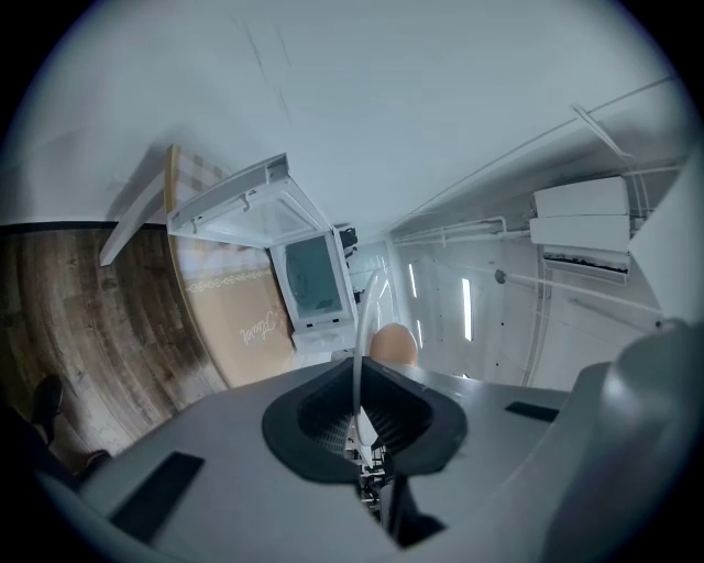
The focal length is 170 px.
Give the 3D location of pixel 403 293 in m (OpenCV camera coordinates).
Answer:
(1.811, 0.512, 5.981)

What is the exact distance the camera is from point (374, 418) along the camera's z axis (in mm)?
85

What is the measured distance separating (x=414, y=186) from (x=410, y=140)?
0.742 meters

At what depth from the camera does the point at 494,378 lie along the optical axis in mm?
2766

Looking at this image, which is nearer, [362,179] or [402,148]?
[402,148]

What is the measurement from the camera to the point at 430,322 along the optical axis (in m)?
5.352

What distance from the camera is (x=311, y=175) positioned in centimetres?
74.9

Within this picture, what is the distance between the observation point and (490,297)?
2.770 meters

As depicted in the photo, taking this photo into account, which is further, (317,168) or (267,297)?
(317,168)

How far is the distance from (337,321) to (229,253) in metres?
0.411

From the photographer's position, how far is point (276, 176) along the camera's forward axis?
18.0cm

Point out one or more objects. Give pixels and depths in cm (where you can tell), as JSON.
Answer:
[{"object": "tan table mat", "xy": [237, 320], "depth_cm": 34.2}, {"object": "brown egg", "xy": [393, 344]}, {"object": "white microwave oven", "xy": [310, 278], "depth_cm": 58.9}, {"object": "thin white round plate", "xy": [363, 335]}]

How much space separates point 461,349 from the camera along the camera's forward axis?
3.876 m

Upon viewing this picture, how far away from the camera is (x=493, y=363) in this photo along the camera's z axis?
9.158ft

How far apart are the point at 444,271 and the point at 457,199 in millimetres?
2837

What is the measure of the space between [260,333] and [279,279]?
0.680 feet

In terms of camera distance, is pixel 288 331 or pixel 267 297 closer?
pixel 267 297

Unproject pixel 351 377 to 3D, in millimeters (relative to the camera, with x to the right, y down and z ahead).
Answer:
(-2, 61, 94)
